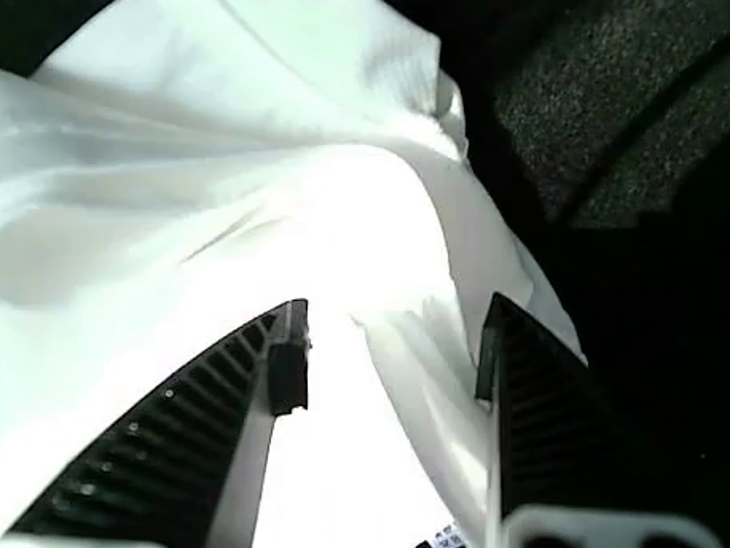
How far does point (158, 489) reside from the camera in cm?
9.7

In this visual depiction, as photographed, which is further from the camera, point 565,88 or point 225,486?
point 565,88

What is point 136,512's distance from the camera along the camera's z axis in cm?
9.3

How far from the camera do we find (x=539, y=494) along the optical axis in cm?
9.3

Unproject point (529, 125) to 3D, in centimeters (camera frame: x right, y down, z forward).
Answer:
(3.4, -3.1, 14.9)

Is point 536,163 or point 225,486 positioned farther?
point 536,163

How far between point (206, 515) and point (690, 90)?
0.121 meters

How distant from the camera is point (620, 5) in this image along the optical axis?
0.458 feet

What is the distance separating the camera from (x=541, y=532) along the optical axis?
0.086 meters

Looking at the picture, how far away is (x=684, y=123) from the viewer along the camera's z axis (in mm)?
148

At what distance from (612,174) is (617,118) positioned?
0.47 inches

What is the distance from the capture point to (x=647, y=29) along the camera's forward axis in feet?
0.463

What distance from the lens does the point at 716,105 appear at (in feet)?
0.481

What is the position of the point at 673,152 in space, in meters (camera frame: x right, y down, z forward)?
(0.065, -0.026, 0.151)

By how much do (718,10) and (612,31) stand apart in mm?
20
